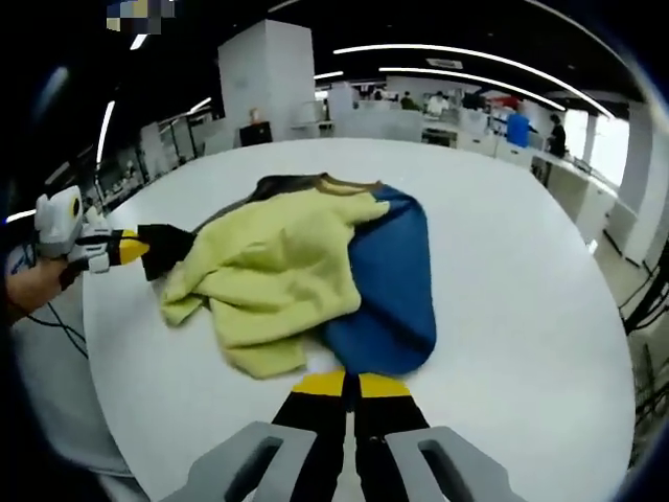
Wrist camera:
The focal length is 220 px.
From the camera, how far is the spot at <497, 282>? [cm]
20.3

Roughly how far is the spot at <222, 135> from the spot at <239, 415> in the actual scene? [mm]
1904

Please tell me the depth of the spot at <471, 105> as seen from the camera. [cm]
365.7

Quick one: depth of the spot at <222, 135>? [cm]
132.4

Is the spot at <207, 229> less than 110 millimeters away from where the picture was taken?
no

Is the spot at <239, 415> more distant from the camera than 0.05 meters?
yes

